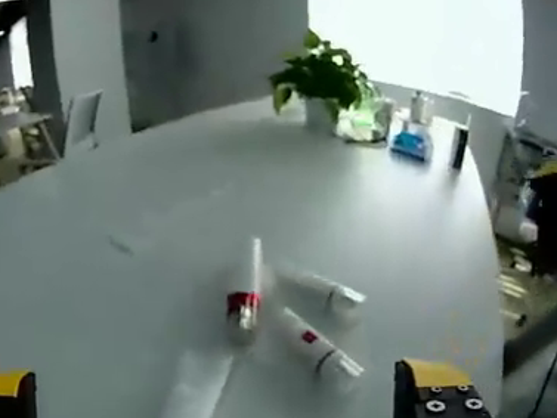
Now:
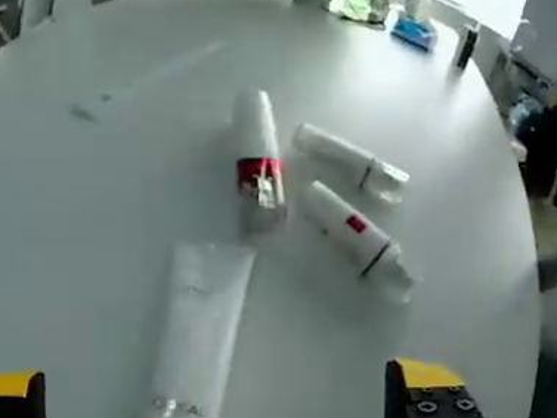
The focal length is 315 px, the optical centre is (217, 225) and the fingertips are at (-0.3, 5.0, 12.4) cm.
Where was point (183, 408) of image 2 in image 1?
out of view
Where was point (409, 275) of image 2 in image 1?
[350, 372]
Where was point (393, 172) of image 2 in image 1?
[352, 294]
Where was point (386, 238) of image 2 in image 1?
[332, 346]
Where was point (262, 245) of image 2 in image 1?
[240, 354]
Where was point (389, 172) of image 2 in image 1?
[348, 294]
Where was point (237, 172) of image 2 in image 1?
[227, 302]
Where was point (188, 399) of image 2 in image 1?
out of view
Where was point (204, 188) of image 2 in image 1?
[202, 313]
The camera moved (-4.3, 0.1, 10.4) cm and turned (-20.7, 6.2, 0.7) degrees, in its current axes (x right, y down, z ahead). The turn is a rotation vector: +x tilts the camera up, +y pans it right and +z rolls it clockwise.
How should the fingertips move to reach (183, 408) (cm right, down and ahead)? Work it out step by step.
Match in image 1: out of view, so can't triangulate
Depth by eye ≈ 14.9 cm
Right of the camera ≈ -1.8 cm
Down from the camera ≈ 9.9 cm
Offset = (right, down, depth) - fingertips = (-1.8, 9.9, 14.9) - (-0.3, 5.0, 12.4) = (-1.5, 4.9, 2.5) cm
Is that point where the fingertips would close? no
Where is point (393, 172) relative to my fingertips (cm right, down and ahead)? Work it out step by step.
Match in image 1: (352, 294)
Lens distortion: too large to triangulate
Depth by eye ≈ 25.3 cm
Right of the camera ≈ 16.2 cm
Down from the camera ≈ -4.9 cm
Offset = (right, down, depth) - fingertips = (16.2, -4.9, 25.3) - (-0.3, 5.0, 12.4) = (16.5, -9.9, 12.9) cm
Is that point where the fingertips would close? no
